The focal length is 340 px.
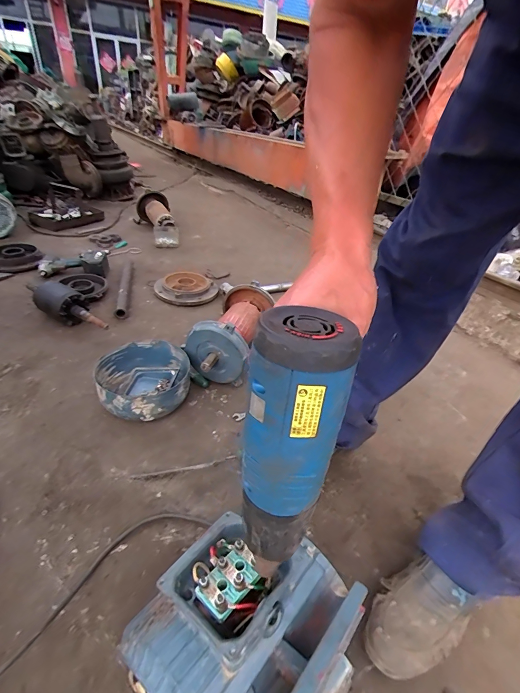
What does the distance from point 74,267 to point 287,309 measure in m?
1.41

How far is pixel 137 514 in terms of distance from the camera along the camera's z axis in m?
0.64

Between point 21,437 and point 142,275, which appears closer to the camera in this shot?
point 21,437

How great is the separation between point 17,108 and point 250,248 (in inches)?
51.80

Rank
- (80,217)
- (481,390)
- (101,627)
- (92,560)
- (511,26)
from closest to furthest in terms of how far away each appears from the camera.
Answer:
(511,26) → (101,627) → (92,560) → (481,390) → (80,217)

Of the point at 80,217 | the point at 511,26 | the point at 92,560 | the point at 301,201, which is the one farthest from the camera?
the point at 301,201

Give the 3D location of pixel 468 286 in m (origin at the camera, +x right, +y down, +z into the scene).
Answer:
(0.340, -0.099, 0.559)

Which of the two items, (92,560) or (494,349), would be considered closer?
(92,560)

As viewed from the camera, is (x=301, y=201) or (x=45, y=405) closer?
(x=45, y=405)

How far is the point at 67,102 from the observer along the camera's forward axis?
6.017 feet

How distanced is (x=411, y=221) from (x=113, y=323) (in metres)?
0.96

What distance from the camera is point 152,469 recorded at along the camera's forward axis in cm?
71.3

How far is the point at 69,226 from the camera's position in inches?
69.66

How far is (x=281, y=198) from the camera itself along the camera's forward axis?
7.676 feet

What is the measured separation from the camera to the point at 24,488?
65.9cm

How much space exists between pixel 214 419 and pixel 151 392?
16.8 centimetres

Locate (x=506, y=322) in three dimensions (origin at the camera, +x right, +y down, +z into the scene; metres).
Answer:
(0.871, -0.085, 1.209)

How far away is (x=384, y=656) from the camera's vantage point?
462 millimetres

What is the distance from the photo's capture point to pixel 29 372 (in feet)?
3.04

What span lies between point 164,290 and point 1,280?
2.056ft

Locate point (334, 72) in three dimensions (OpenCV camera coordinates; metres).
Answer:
(0.066, -0.244, 0.305)

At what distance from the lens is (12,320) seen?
1087mm

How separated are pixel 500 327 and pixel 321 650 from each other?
4.070ft
